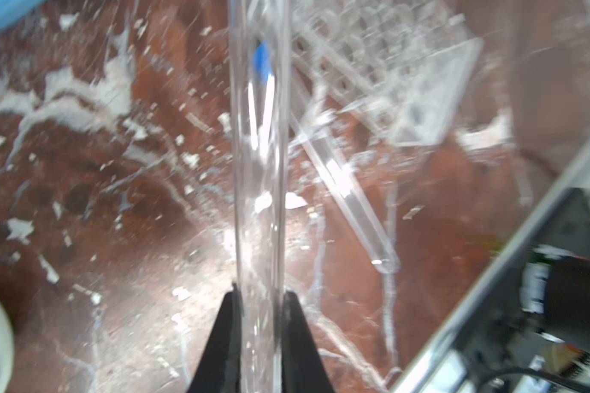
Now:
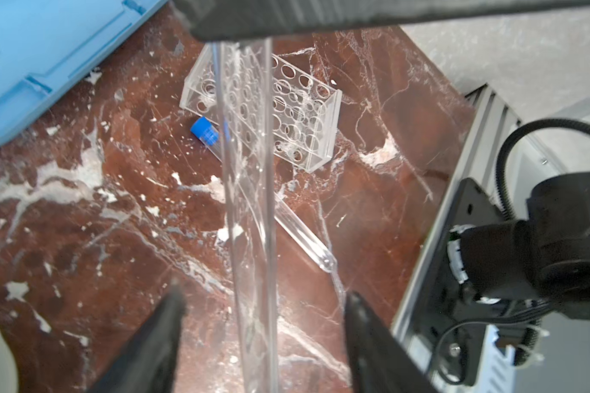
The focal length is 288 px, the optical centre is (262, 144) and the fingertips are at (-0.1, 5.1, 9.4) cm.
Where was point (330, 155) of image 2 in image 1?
[436, 135]
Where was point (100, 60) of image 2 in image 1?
out of view
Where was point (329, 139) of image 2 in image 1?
[442, 114]
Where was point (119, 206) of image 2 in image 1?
[149, 147]
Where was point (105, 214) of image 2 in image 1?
[130, 153]
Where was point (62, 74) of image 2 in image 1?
out of view
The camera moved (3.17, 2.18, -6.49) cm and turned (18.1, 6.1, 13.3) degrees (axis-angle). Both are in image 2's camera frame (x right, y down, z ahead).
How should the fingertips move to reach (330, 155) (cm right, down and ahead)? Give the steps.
Match in image 1: (436, 135)
Lens distortion: small
Without the rotation = (436, 135) rotated by (-18.1, -6.1, -13.3) degrees = (403, 190)
Parallax in x = 403 - 330 = 73 px
Pixels from centre = 403 - 262 = 141 px
Depth = (focal length × move right - pixels from centre × move ahead) / parallax = (288 × 3.17 - 141 × (-6.49)) / 73 = (912.96 - (-915.09)) / 73 = 1828.05 / 73 = 25.0 cm
Right of the camera = (x - centre x) × depth / focal length = (330 - 262) × 25.0 / 288 = 5.9 cm
Down from the camera = (y - centre y) × depth / focal length = (155 - 144) × 25.0 / 288 = 1.0 cm
Offset = (right, down, depth) - fingertips = (5.9, 1.0, 25.0) - (-0.1, 5.1, 9.4) = (6.0, -4.1, 15.6) cm
Would closing now pinch that exact spot? no
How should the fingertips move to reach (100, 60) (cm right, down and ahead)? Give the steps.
Match in image 1: out of view, so can't triangulate
Estimated depth ≈ 22.3 cm
Right of the camera ≈ -12.5 cm
Down from the camera ≈ -6.1 cm
Offset = (right, down, depth) - fingertips = (-12.5, -6.1, 22.3) - (-0.1, 5.1, 9.4) = (-12.4, -11.2, 12.9) cm
Would closing now pinch that exact spot? no
